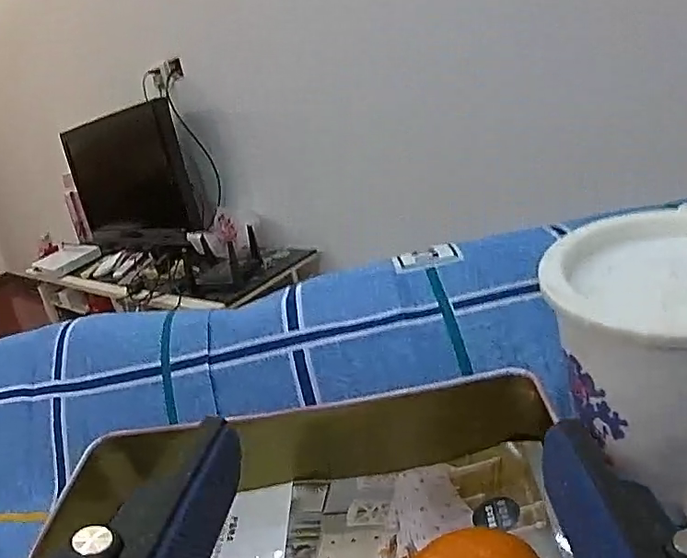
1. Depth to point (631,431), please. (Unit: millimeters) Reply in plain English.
In camera coordinates, point (631,431) has a depth of 163 mm.
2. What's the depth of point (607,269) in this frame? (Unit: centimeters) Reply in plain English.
The depth of point (607,269) is 19.0 cm.
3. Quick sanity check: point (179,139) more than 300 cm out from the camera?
no
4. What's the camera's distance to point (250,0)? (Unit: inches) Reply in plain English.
Along the camera's viewing axis, point (250,0) is 56.0 in out.
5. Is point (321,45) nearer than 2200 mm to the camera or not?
yes
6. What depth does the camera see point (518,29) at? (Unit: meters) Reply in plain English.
Measured from the camera, point (518,29) is 1.037 m away.
